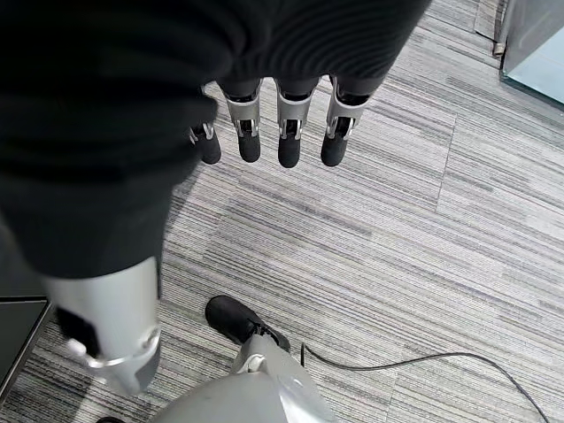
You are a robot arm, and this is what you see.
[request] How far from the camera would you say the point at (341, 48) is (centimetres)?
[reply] 7.2 centimetres.
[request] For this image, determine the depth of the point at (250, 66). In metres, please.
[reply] 0.075 metres.
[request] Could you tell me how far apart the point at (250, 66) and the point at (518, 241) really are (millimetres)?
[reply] 839 millimetres.
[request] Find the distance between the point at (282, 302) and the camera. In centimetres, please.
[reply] 56.3 centimetres.
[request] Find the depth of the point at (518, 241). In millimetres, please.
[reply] 684 millimetres.
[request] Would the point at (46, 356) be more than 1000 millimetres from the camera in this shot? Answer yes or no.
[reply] No.
